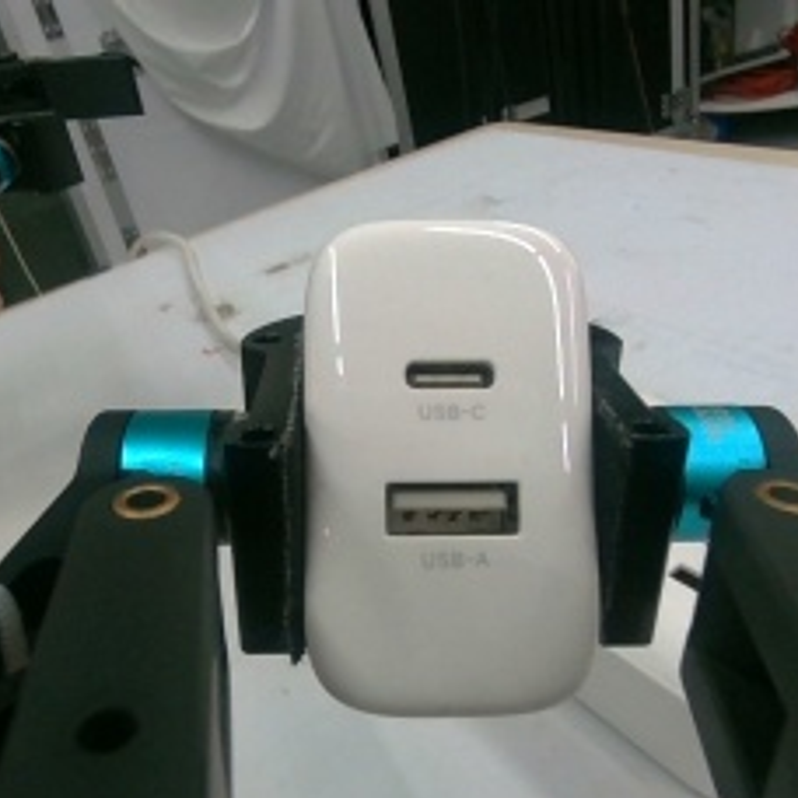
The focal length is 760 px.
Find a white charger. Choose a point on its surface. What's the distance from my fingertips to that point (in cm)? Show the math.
Where the fingertips would meet: pixel (423, 463), depth ≈ 11.2 cm
White charger: pixel (453, 603), depth ≈ 9.1 cm
Forward = object depth − fingertip depth = 9.1 − 11.2 = -2.1 cm
Right of the fingertips ≈ 0.2 cm
Down from the fingertips ≈ 1.6 cm
Distance = √(forward² + right² + down²) = √((-2.1)² + 0.2² + 1.6²) = 2.6 cm
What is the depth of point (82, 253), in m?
1.96
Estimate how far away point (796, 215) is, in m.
0.40
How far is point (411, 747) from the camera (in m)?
0.19
